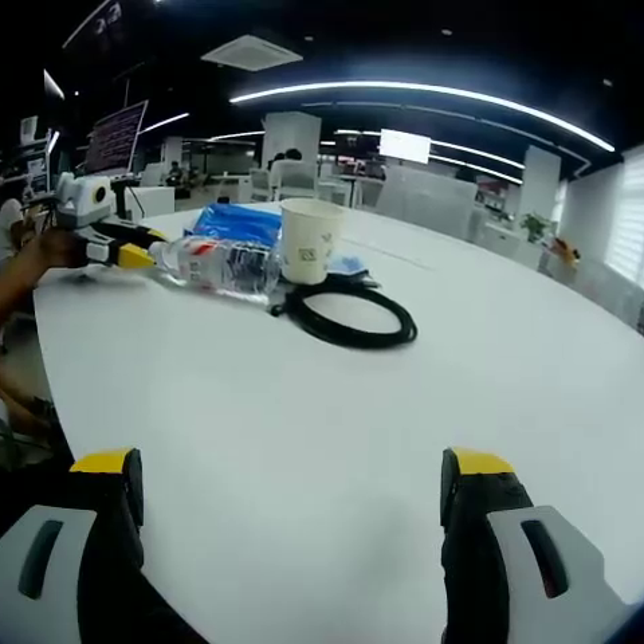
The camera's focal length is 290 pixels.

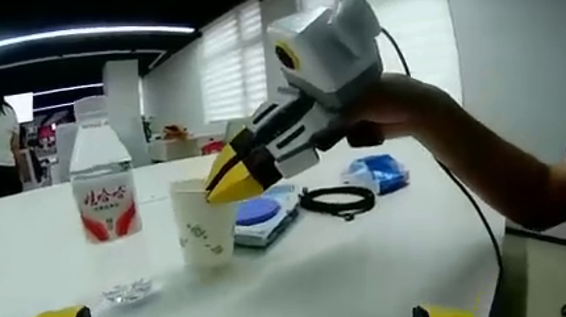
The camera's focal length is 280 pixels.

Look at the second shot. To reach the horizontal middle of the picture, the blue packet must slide left.
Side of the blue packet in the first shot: left.
